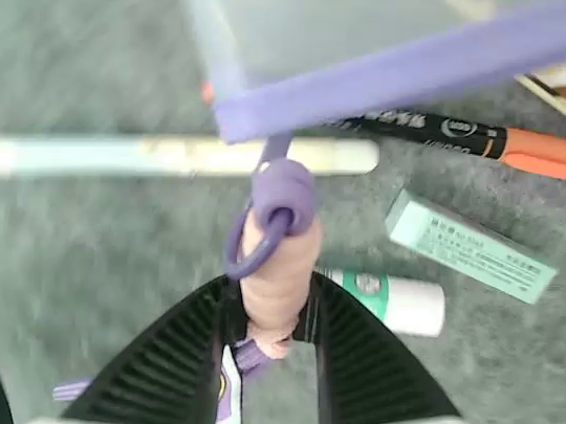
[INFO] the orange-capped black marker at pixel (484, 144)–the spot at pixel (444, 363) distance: 9.5 cm
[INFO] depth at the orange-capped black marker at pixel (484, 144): 15.6 cm
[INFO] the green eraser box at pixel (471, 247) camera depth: 16.2 cm
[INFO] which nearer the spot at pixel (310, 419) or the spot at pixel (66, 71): the spot at pixel (66, 71)
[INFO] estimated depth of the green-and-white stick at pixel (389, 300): 17.1 cm
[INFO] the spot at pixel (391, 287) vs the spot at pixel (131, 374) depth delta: 8.4 cm
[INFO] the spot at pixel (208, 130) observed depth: 17.3 cm
